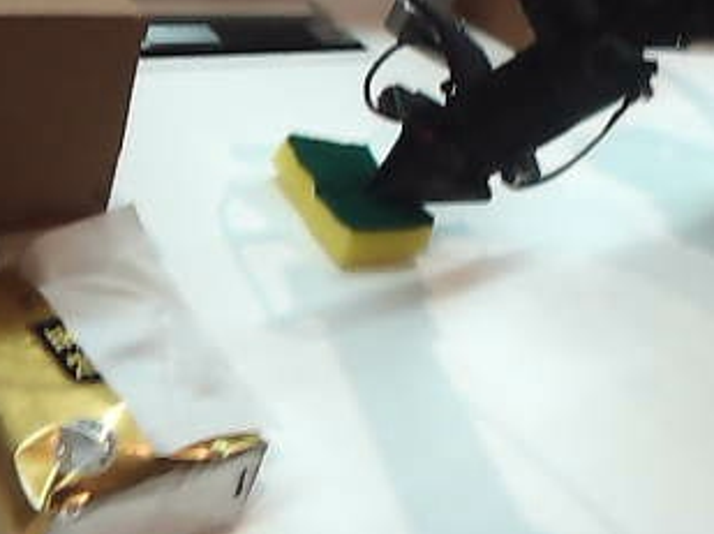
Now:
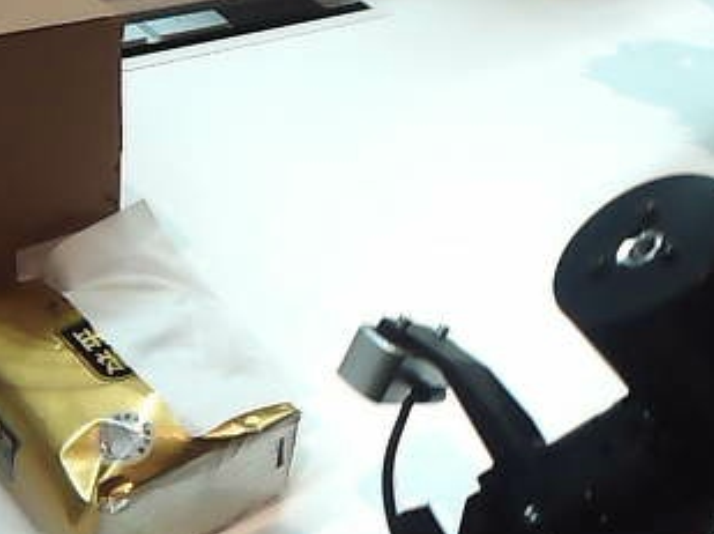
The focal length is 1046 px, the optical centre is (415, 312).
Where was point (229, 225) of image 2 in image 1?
[207, 243]
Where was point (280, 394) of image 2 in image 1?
[250, 422]
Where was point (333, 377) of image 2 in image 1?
[301, 413]
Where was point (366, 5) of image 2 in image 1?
[362, 46]
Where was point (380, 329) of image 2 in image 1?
moved
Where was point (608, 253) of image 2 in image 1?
moved
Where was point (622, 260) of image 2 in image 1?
moved
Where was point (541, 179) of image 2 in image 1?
[519, 243]
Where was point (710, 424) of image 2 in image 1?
moved
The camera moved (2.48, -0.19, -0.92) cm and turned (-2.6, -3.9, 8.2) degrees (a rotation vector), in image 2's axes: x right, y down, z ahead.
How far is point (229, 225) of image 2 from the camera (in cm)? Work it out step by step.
Same point in image 1: (207, 243)
Lens distortion: small
Corrected for the turn = (207, 243) rotated by (2.6, 3.9, -8.2) degrees = (268, 221)
Disparity in x = 268 - 229 = 39 px
Pixels from centre = 268 - 415 = -147 px
Depth = (focal length * move right - pixels from centre * move ahead) / disparity = (1046 * 2.48 - (-147) * (-0.92)) / 39 = (2594.08 - 135.24) / 39 = 2458.84 / 39 = 63.0 cm
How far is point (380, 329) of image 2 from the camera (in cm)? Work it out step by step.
Same point in image 1: it moved, so can't triangulate
Depth by eye ~ 40.4 cm
